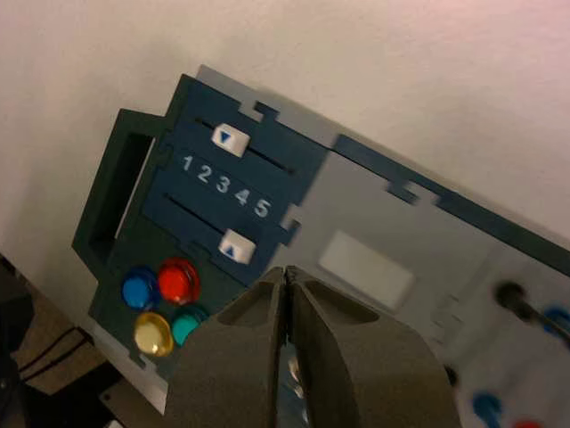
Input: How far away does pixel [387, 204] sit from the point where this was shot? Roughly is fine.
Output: 21 cm
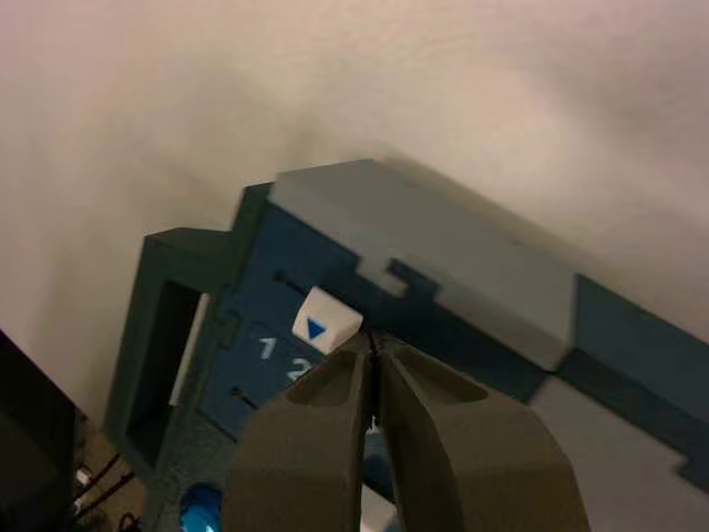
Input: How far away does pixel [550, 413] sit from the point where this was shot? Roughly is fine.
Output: 13 cm
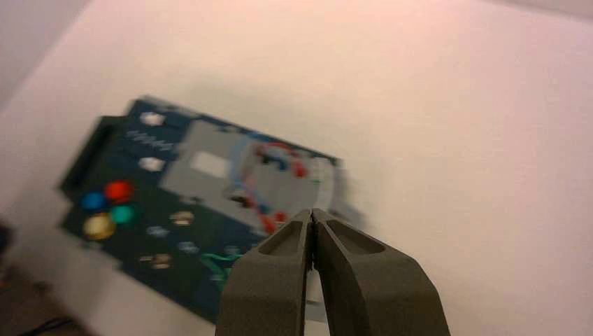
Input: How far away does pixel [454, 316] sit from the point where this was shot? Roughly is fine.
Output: 35 cm
